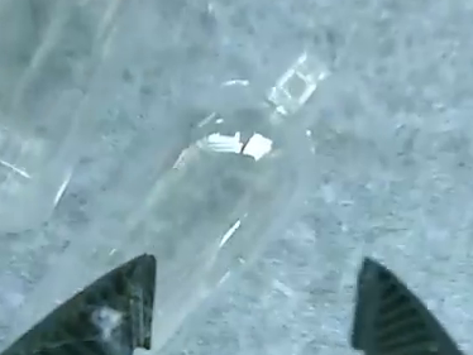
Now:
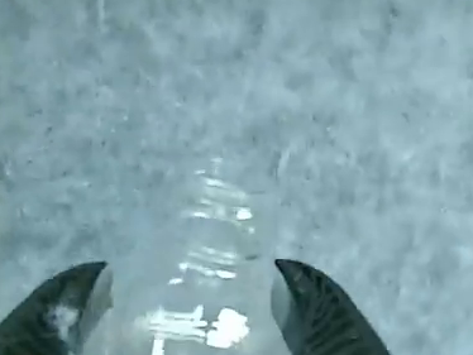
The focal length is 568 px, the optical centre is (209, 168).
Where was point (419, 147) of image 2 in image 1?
out of view
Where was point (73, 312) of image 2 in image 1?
on the gripper
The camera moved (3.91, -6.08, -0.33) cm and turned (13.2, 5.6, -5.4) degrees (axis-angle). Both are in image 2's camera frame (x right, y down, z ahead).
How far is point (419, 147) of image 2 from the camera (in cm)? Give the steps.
Match in image 1: out of view, so can't triangulate
Depth ~ 16.1 cm
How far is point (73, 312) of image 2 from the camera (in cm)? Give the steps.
Match in image 1: it moves with the camera, so can't triangulate
Depth ~ 9.8 cm
